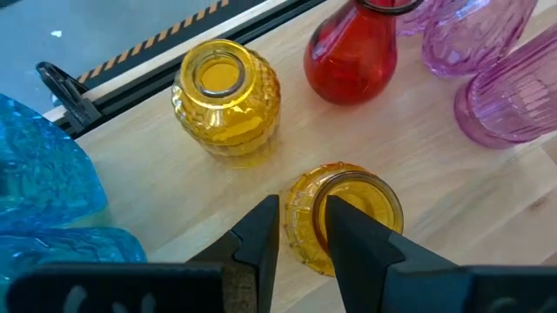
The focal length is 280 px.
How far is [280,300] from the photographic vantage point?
20.2cm

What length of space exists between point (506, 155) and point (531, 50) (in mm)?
137

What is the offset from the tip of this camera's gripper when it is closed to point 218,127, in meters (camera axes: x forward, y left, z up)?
(0.035, 0.041, 0.035)

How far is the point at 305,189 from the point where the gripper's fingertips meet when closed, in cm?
1.4

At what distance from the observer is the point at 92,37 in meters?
1.25

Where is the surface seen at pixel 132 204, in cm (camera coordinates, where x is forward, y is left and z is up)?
(21.3, 11.2, -3.5)

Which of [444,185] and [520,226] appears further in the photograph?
[520,226]

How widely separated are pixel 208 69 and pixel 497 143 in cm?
22.5

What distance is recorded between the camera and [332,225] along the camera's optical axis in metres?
0.09

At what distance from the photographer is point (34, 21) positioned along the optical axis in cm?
126.0

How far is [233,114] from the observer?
0.455 feet

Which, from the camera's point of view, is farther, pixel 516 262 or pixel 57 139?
pixel 516 262

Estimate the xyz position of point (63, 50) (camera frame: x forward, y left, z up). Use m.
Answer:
(1.231, 0.959, 0.477)

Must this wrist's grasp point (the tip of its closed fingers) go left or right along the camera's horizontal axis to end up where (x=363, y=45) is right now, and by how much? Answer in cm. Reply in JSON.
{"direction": "right", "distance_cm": 4.2}

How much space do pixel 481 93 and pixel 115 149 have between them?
28.5cm

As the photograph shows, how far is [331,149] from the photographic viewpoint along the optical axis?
22.5 centimetres

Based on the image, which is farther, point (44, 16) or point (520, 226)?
point (44, 16)

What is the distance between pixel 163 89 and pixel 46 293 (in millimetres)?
254

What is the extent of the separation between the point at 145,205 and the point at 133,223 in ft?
0.05

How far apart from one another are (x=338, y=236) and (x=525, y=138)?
0.673 feet

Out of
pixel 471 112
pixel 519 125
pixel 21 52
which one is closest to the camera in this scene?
pixel 519 125

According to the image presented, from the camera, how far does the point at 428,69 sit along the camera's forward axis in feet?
0.79

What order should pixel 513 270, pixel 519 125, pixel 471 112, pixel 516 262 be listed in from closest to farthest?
pixel 513 270 → pixel 519 125 → pixel 471 112 → pixel 516 262

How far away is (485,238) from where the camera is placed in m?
0.26

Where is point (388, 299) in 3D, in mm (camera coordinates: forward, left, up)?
(59, -23, -30)

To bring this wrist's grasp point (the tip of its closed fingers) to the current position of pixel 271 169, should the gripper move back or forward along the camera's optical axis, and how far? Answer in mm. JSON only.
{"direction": "forward", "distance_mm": 111}

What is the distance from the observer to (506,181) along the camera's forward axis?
0.27 meters
